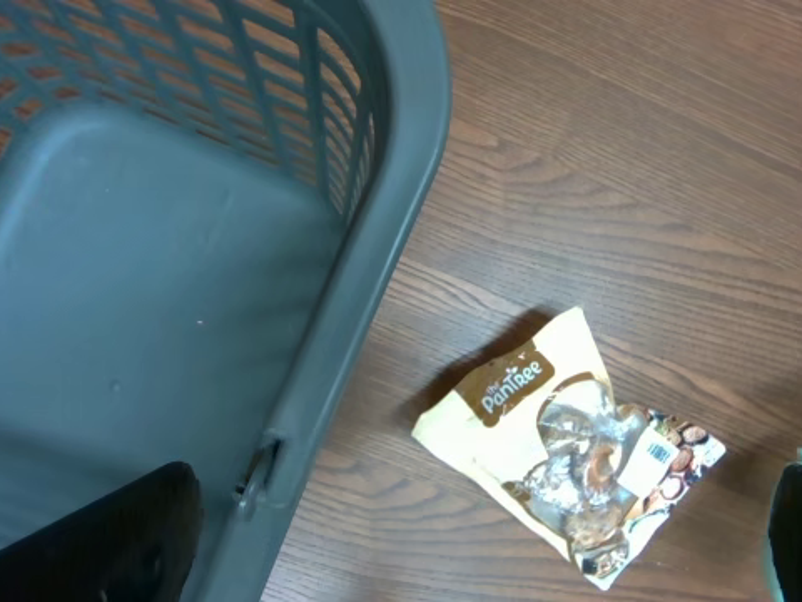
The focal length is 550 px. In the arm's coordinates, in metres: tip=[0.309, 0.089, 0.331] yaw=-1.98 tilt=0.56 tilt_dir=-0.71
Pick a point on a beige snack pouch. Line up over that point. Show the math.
Beige snack pouch: pixel (585, 462)
Going straight down, the gripper lands at: (398, 377)
Gap right in the picture ≈ 0.146 m
Gap up in the picture ≈ -0.066 m
Picture right, in the arm's axes = (cos(yaw), sin(yaw)) = (cos(-1.98), sin(-1.98)) = (-0.398, -0.917)
Picture up, in the arm's axes = (-sin(yaw), cos(yaw)) = (0.917, -0.398)
Move = gap right × picture right + gap up × picture up = 0.146 × (-0.398, -0.917) + (-0.066) × (0.917, -0.398) = (-0.119, -0.108) m
Target = tip + move = (0.309, 0.089) + (-0.119, -0.108) = (0.190, -0.019) m
Distance to move = √((-0.119)² + (-0.108)²) = 0.161 m
Lined up before the move (within 0.02 m)? 0.161 ≥ 0.02, so no
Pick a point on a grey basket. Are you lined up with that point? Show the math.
Grey basket: pixel (192, 141)
Going straight down, the gripper lands at: (398, 377)
Gap right in the picture ≈ -0.151 m
Gap up in the picture ≈ 0.170 m
Picture right, in the arm's axes = (cos(yaw), sin(yaw)) = (cos(-1.98), sin(-1.98)) = (-0.398, -0.917)
Picture up, in the arm's axes = (-sin(yaw), cos(yaw)) = (0.917, -0.398)
Move = gap right × picture right + gap up × picture up = -0.151 × (-0.398, -0.917) + 0.170 × (0.917, -0.398) = (0.216, 0.071) m
Target = tip + move = (0.309, 0.089) + (0.216, 0.071) = (0.525, 0.160) m
Distance to move = √(0.216² + 0.071²) = 0.227 m
Lined up (within 0.02 m)? 0.227 ≥ 0.02, so no
